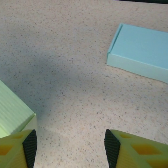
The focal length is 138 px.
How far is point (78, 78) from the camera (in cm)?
35.6
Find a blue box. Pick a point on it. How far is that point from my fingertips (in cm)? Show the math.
Where the fingertips would meet: pixel (70, 136), depth ≈ 9.3 cm
Blue box: pixel (143, 52), depth ≈ 30.7 cm
Ahead = object depth - fingertip depth = 30.7 - 9.3 = 21.4 cm
Right of the fingertips ≈ 16.8 cm
Down from the fingertips ≈ -10.9 cm
Straight-line distance = √(ahead² + right² + down²) = √(21.4² + 16.8² + (-10.9)²) = 29.3 cm
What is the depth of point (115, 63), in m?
0.34
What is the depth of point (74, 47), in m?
0.40
